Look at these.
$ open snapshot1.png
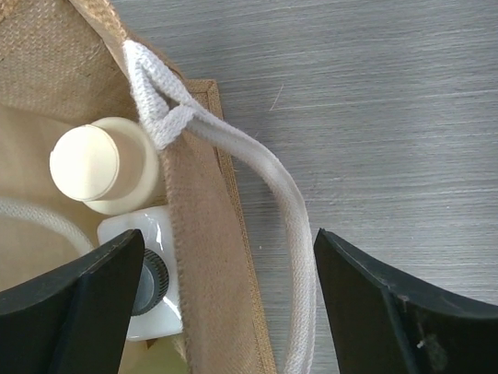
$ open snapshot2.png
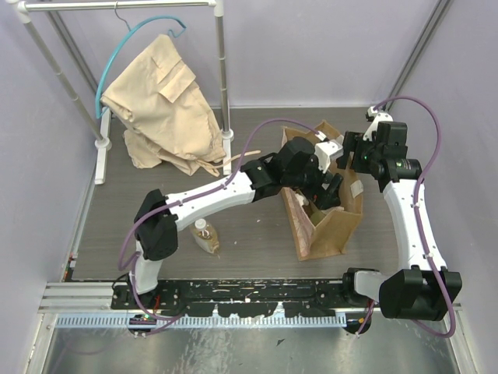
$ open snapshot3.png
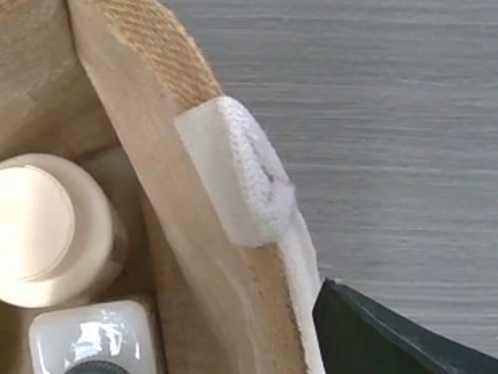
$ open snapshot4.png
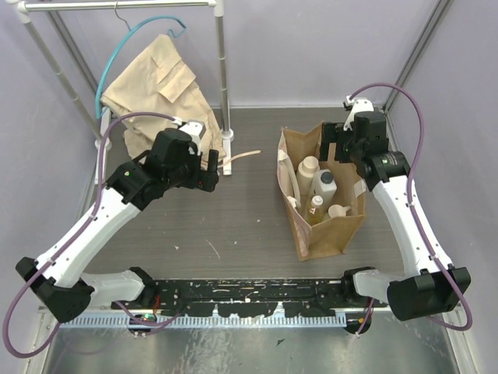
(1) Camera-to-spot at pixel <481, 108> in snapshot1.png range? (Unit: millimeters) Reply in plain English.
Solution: 337 mm from the camera.
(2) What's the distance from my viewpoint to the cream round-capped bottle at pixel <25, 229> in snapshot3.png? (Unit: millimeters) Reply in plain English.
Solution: That's 236 mm.
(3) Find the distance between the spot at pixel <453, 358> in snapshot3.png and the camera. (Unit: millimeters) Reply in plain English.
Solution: Roughly 102 mm.
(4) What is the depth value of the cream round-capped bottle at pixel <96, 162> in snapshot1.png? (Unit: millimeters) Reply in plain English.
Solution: I'd say 213 mm.
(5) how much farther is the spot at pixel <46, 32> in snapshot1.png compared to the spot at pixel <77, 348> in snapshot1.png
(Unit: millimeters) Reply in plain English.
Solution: The spot at pixel <46, 32> in snapshot1.png is 73 mm farther back.
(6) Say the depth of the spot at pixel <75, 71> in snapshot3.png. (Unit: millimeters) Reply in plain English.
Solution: Estimated at 233 mm.
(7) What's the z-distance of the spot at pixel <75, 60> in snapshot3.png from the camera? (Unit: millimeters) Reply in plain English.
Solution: The camera is 224 mm from the spot at pixel <75, 60> in snapshot3.png.
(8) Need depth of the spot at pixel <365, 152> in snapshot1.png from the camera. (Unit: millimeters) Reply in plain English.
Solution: I'd estimate 348 mm.
